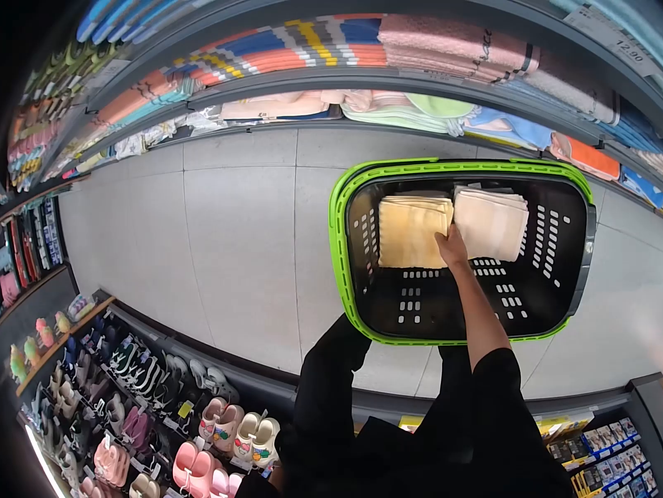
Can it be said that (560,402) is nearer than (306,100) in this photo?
No

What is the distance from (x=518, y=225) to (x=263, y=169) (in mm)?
859

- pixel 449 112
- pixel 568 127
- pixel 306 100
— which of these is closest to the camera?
pixel 568 127

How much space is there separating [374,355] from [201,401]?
1.01 m

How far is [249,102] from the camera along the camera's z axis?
575 mm

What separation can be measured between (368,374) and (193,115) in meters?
1.35

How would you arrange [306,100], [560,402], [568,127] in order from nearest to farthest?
[568,127]
[306,100]
[560,402]

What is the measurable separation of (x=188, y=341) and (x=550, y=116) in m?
2.00

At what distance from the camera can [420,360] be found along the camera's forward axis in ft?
3.35

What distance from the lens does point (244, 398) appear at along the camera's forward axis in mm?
1303

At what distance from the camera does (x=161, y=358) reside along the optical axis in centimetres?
146.7

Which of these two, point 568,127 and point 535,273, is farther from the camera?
point 535,273

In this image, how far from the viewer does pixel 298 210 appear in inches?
36.31

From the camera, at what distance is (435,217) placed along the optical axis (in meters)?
0.57

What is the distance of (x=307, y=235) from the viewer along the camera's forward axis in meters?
0.95

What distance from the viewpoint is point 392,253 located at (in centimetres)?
62.5

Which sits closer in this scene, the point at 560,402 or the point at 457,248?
the point at 457,248

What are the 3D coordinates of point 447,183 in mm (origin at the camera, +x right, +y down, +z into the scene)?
(345, -203, 693)

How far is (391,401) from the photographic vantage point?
3.818 ft

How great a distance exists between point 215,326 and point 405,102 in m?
1.40

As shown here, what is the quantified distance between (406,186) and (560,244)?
493mm

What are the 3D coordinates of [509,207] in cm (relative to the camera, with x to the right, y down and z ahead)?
(42.9, -11.2, 50.6)

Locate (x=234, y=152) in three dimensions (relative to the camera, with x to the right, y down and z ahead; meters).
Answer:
(-0.397, -0.383, 0.912)
